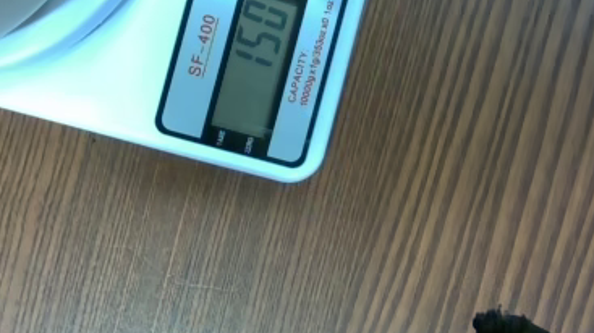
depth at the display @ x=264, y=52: 18.7 cm
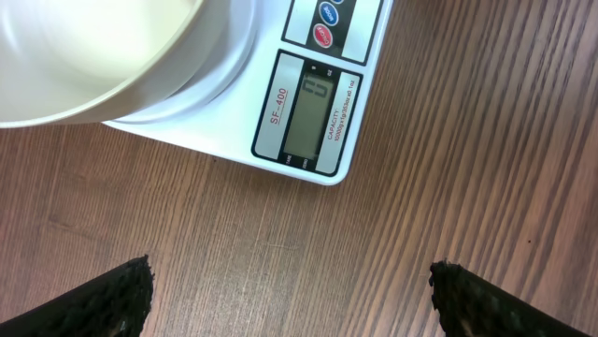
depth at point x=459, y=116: 20.5 cm
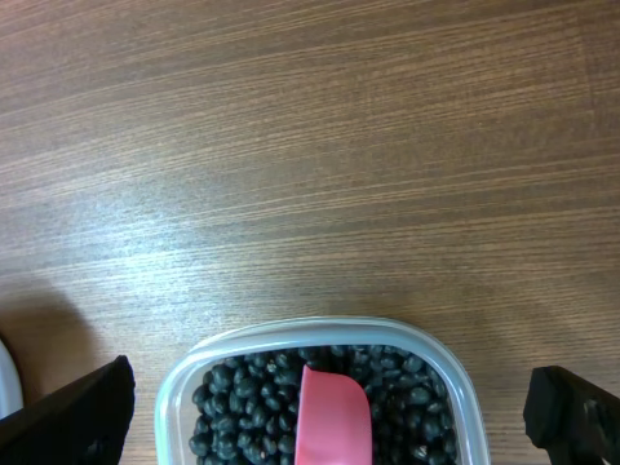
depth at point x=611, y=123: 22.0 cm
